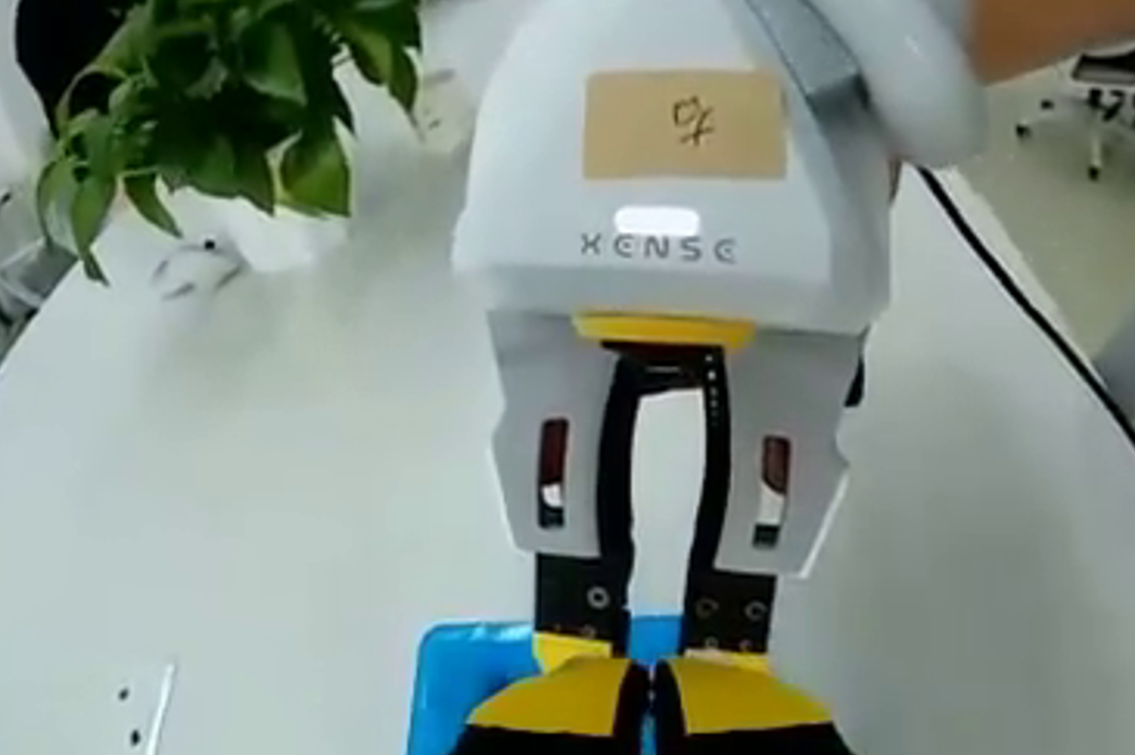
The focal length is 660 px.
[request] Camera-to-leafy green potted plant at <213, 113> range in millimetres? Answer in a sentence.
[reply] The estimated depth of the leafy green potted plant at <213, 113> from the camera is 392 mm.
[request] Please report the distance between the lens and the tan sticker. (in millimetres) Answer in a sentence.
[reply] The z-distance from the camera to the tan sticker is 78 mm.
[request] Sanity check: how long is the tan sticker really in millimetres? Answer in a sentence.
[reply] At its longest, the tan sticker measures roughly 25 mm.
